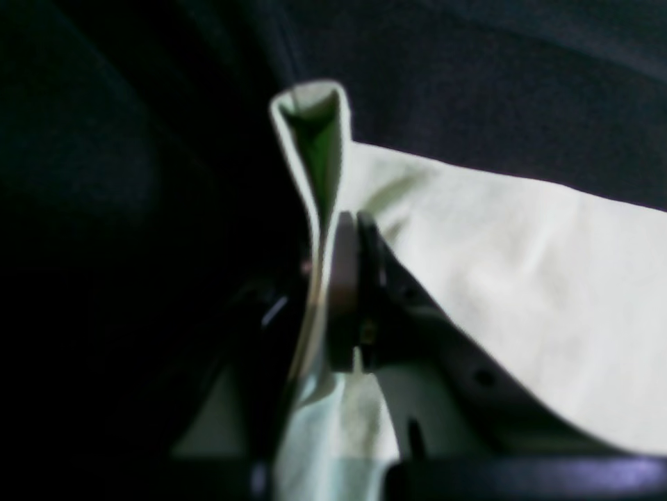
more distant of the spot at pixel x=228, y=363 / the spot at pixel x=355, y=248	spot at pixel x=355, y=248
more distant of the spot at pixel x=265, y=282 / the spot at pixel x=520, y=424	spot at pixel x=265, y=282
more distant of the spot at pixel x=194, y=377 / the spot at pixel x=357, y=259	spot at pixel x=357, y=259
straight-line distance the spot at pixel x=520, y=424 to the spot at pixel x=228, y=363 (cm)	4.8
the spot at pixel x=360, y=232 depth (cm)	10.6
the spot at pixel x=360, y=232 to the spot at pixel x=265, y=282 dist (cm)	3.1
